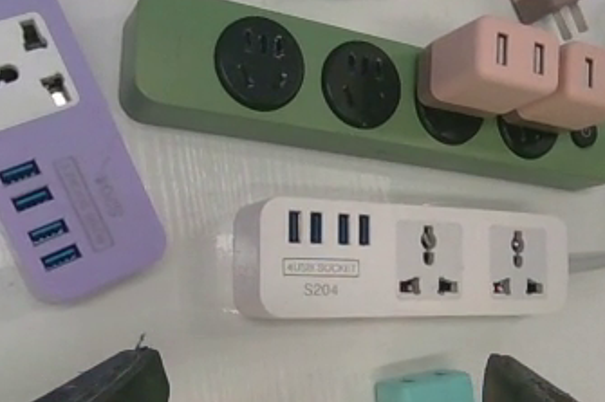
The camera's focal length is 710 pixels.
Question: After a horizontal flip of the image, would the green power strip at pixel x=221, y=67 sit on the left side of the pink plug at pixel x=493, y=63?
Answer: no

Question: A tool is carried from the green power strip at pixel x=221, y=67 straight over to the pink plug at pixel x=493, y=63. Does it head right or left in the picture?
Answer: right

